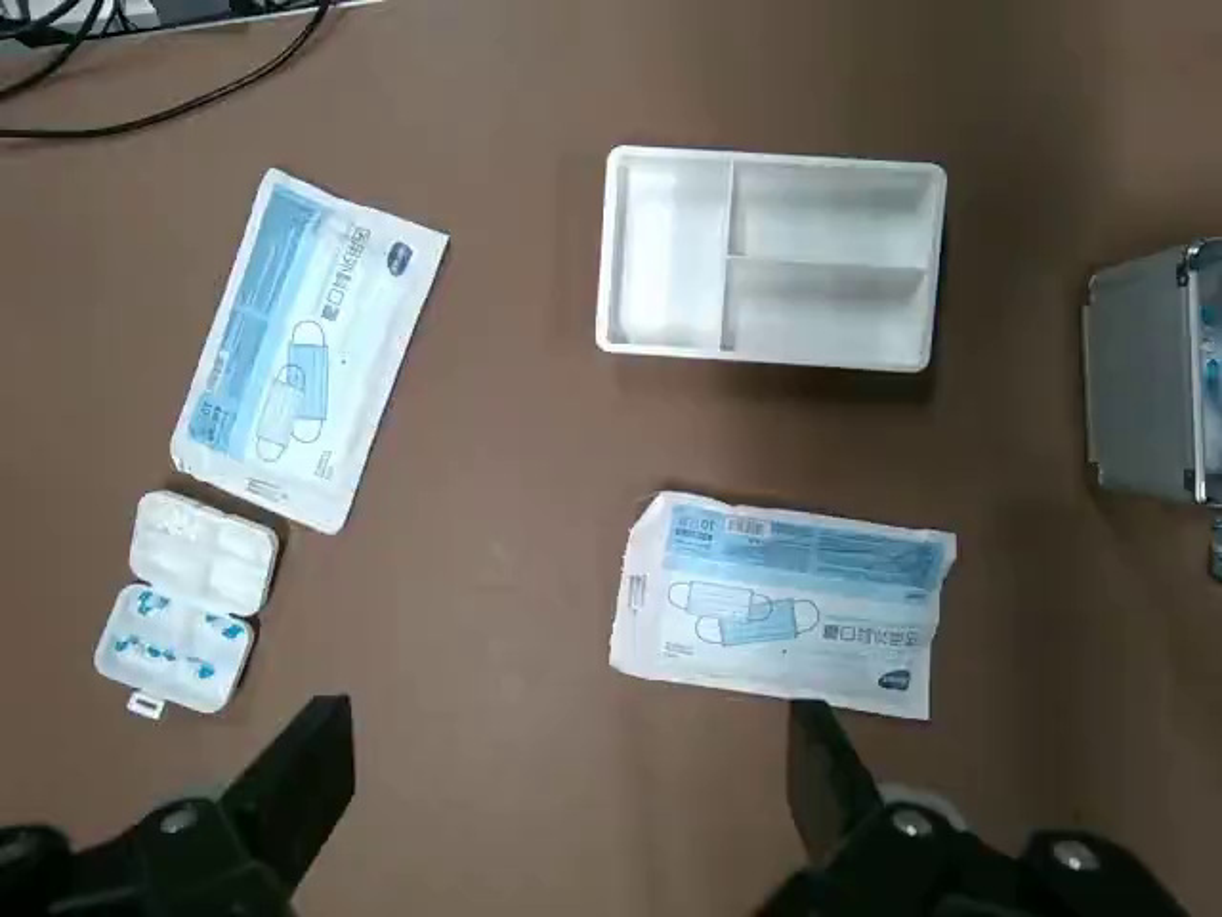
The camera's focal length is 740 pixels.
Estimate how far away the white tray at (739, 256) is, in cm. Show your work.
True span ≈ 23.4 cm
Opposite edges: (603, 246), (936, 269)
Apparent span = √((936 − 603)² + (269 − 246)²) = 334 px
Depth = focal length × true span / apparent span = 740 × 23.4 / 334 = 51.8 cm
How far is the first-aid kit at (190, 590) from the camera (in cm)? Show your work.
True span ≈ 17.2 cm
Opposite edges: (153, 716), (214, 511)
Apparent span = √((214 − 153)² + (716 − 511)²) = 214 px
Depth = focal length × true span / apparent span = 740 × 17.2 / 214 = 59.5 cm
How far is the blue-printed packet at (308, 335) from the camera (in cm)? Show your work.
True span ≈ 23.9 cm
Opposite edges: (248, 499), (356, 205)
Apparent span = √((356 − 248)² + (499 − 205)²) = 313 px
Depth = focal length × true span / apparent span = 740 × 23.9 / 313 = 56.5 cm
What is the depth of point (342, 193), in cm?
55.8
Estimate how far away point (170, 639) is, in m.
0.58
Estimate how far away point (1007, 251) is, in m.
0.54
